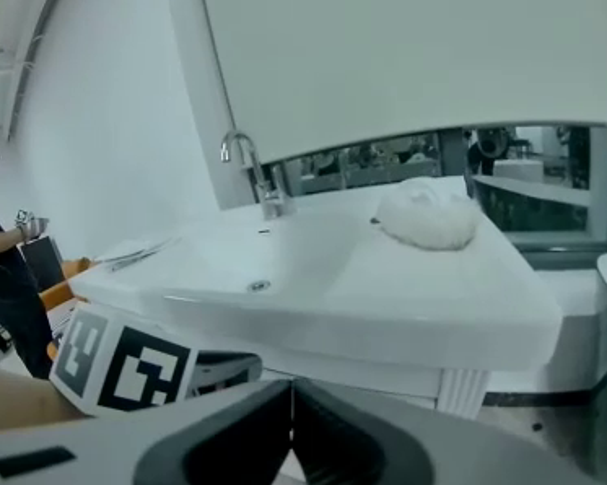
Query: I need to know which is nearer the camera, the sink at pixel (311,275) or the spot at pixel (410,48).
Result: The sink at pixel (311,275).
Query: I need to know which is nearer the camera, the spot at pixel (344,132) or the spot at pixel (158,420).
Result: The spot at pixel (158,420).
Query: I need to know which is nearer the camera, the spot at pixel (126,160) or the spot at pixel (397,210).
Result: The spot at pixel (397,210).
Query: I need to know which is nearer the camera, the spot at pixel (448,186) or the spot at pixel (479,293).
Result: The spot at pixel (479,293).
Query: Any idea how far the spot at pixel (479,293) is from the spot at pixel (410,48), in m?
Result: 0.765m.
